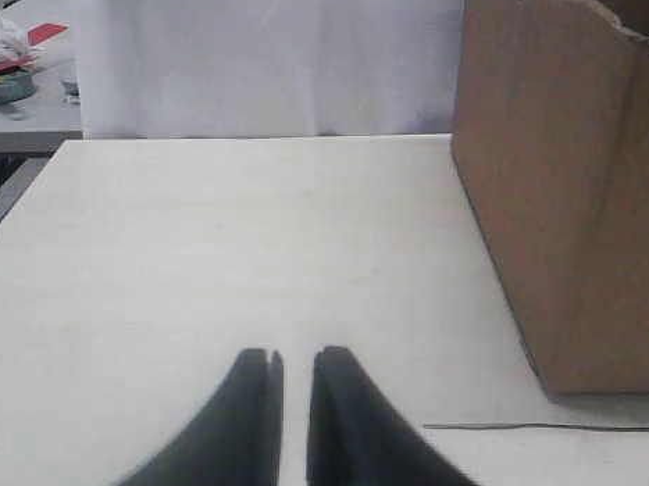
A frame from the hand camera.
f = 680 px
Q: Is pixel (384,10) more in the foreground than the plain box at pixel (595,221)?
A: No.
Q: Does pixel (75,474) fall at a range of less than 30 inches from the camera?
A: Yes.
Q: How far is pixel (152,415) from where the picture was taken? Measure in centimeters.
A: 37 centimeters.
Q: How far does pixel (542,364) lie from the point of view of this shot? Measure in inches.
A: 15 inches.
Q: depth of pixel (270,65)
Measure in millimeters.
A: 664 millimeters.
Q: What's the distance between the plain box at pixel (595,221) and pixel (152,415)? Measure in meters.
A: 0.25 meters.
